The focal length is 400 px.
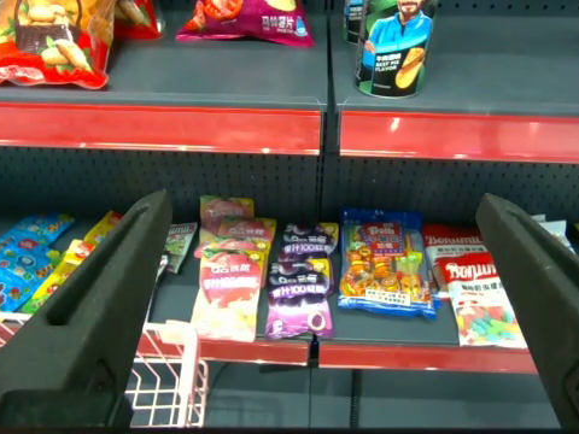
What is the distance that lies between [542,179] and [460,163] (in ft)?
0.56

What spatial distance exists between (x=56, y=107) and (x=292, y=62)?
24.4cm

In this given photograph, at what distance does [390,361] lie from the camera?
64.1 cm

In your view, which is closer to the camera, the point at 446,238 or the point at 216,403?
the point at 446,238

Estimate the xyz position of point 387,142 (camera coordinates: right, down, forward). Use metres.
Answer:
(0.091, -0.068, 0.361)

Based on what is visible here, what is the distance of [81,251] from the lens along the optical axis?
0.78 meters

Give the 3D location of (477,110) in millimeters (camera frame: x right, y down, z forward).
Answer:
(167, -95, 349)

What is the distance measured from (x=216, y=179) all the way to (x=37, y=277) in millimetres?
383

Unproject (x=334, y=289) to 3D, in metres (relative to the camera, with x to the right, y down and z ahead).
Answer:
(0.082, 0.129, 0.695)

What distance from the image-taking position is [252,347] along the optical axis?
25.09 inches

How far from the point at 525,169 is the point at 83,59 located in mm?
745

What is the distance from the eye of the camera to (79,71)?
393 mm

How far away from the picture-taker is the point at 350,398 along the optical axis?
93.9cm

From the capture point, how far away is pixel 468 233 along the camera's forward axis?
2.543 feet

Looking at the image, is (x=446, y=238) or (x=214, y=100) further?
(x=446, y=238)

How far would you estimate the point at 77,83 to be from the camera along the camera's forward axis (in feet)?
1.29

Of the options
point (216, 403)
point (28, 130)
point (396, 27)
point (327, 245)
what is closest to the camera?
point (396, 27)

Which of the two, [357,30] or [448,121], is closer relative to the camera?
[448,121]

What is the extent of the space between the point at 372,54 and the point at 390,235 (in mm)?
450

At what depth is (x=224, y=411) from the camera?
925mm

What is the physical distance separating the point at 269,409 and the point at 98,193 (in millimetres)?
621

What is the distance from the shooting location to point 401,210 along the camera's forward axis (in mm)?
815

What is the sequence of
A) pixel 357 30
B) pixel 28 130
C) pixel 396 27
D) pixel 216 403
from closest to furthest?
pixel 396 27, pixel 28 130, pixel 357 30, pixel 216 403
